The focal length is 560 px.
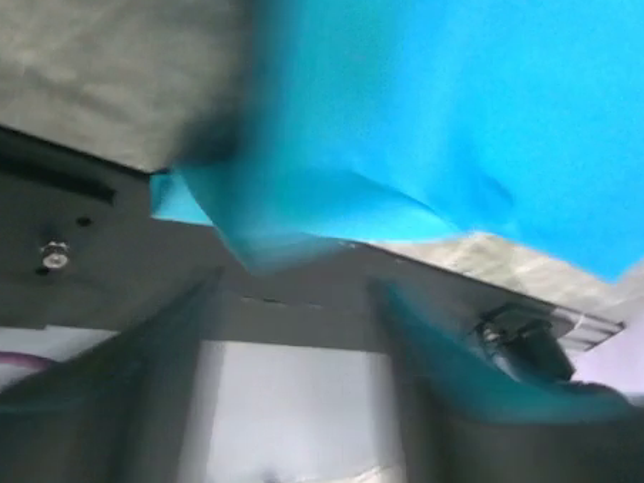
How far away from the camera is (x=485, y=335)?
1.905 feet

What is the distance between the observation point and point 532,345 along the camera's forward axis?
606 millimetres

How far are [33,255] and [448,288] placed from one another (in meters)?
0.324

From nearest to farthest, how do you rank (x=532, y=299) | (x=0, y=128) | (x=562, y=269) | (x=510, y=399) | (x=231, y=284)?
(x=510, y=399) < (x=0, y=128) < (x=231, y=284) < (x=562, y=269) < (x=532, y=299)

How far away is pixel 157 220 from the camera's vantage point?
276 mm

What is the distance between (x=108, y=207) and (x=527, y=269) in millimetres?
380

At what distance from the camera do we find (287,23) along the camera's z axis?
0.680 feet

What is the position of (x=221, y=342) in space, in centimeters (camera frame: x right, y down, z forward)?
(-7.2, 7.2, 40.4)

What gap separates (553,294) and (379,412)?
27.5 cm

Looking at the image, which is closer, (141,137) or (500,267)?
(141,137)

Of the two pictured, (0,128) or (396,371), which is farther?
(0,128)

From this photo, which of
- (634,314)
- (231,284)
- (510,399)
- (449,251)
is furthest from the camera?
(634,314)

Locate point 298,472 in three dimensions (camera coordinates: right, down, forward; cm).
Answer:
(-3.5, 34.0, 83.3)

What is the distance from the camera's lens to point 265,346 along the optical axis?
436 millimetres

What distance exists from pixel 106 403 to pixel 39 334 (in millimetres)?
282

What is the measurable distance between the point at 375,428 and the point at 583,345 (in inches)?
13.07

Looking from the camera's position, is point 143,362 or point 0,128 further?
point 0,128

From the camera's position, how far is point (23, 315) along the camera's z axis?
29.8 centimetres

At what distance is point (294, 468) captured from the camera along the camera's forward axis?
80.4 cm

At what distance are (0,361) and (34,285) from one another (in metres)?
0.078

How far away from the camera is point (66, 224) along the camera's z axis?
25.1cm

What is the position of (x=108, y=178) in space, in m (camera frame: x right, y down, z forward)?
(-0.094, -0.028, 0.244)

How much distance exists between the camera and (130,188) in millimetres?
253
